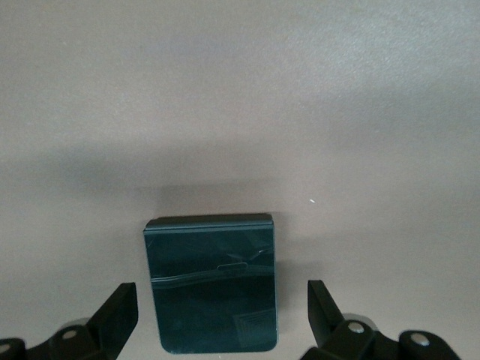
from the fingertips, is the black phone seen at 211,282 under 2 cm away Yes
